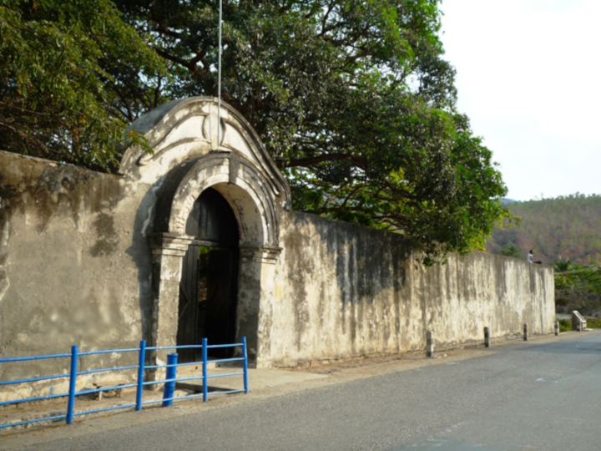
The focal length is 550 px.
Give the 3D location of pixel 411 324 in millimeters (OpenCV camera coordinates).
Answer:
(2957, 2645, 14812)

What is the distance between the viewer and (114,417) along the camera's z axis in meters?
6.11

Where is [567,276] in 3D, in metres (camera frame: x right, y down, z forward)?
(20.22, 3.89, 42.00)

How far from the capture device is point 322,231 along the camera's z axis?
11953 mm

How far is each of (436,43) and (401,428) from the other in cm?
1186

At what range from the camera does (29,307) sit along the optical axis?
675 centimetres

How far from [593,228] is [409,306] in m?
72.6

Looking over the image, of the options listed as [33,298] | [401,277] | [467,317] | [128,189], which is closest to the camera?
[33,298]

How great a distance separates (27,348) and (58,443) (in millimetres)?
2085

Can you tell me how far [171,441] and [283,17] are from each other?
370 inches

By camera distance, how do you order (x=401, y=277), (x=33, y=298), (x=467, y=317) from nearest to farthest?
(x=33, y=298) → (x=401, y=277) → (x=467, y=317)

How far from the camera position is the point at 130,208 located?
812 cm

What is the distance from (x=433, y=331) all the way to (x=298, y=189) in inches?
221

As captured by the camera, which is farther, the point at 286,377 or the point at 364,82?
the point at 364,82

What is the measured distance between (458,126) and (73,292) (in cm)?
1180

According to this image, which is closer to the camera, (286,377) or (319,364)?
(286,377)

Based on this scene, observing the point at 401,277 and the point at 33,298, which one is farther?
the point at 401,277

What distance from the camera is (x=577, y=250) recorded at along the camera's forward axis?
72.4 metres

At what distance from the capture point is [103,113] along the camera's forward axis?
23.1 feet

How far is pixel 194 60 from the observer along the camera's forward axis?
43.0 ft

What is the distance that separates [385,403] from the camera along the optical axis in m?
7.02

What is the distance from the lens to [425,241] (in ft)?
45.1

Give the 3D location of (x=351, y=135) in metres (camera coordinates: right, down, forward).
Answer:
(1.18, -2.07, 12.77)
